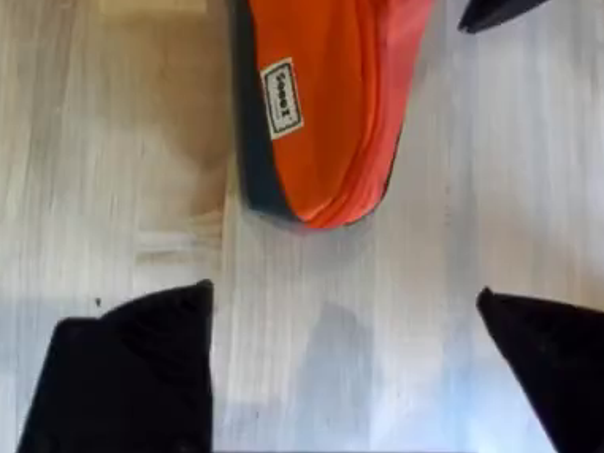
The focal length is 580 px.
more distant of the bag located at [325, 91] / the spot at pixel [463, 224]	spot at pixel [463, 224]
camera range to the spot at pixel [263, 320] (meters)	0.318
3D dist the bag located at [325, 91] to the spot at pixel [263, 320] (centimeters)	12.6
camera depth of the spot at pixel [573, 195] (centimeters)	41.1
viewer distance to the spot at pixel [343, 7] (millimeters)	277
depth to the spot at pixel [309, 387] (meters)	0.321
